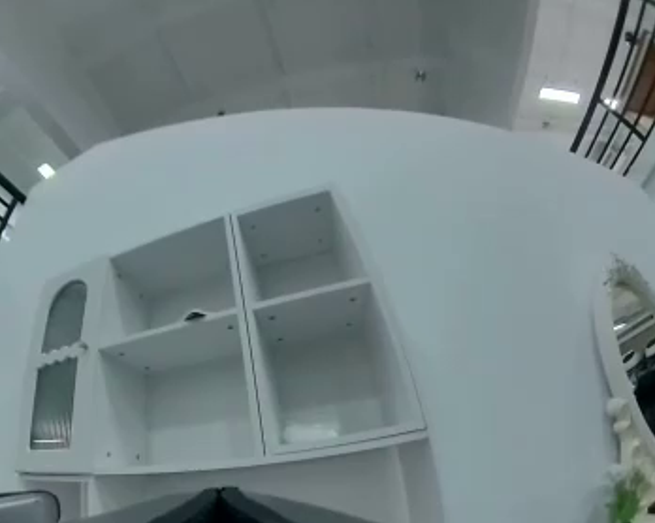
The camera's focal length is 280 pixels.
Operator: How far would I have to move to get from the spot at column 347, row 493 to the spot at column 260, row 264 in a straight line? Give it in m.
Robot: It comes to 0.706 meters.
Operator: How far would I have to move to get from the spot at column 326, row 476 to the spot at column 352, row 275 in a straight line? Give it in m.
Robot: It comes to 0.498 meters.
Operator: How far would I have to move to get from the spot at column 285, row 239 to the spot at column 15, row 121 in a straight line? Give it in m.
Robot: It comes to 4.229 meters.
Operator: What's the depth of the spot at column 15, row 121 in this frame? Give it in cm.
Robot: Its depth is about 220.7 centimeters.
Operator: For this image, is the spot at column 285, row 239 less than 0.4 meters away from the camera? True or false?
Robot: False
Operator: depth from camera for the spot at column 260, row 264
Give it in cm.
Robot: About 91.5 centimeters.
